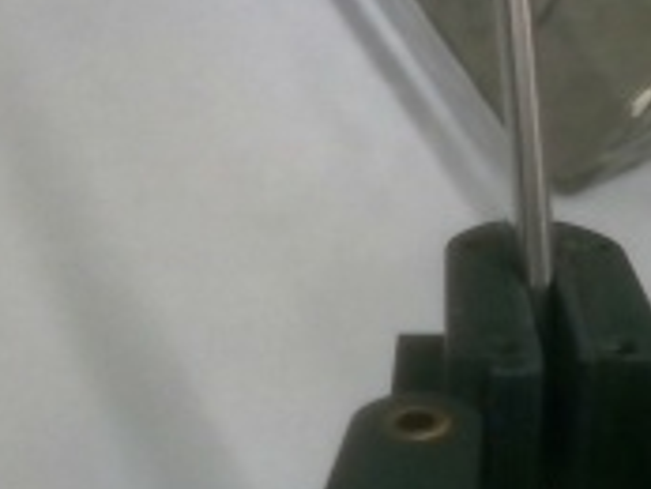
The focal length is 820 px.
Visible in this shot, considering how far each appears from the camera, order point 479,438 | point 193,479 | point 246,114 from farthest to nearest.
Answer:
point 246,114 > point 193,479 > point 479,438

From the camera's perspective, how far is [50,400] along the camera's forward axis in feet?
0.564

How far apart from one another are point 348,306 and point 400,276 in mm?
16

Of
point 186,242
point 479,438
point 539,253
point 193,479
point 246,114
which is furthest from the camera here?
point 246,114

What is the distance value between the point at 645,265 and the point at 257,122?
0.112 metres

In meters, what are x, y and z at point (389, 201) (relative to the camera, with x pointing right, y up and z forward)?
(0.017, 0.011, 0.211)

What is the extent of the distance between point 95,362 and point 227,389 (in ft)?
0.088

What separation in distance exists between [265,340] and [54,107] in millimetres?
75

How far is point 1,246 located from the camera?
7.30 inches

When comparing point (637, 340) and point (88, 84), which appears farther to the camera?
point (88, 84)

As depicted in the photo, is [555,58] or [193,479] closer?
[193,479]

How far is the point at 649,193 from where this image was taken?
0.759ft

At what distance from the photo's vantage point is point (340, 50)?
0.232 m

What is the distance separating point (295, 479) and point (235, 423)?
17 millimetres

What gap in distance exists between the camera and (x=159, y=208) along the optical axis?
19.7cm

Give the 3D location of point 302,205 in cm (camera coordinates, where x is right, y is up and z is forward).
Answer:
(-0.5, 1.0, 20.5)

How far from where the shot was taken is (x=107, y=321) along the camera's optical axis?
0.597 feet

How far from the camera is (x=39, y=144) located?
199 millimetres

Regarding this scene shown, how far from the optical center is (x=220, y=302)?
0.189 m

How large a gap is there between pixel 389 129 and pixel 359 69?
2.1cm

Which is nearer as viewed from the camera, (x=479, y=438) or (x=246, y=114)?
(x=479, y=438)

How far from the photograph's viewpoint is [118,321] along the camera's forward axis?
182 millimetres

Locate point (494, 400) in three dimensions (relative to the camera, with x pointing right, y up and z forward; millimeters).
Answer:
(15, -14, 73)
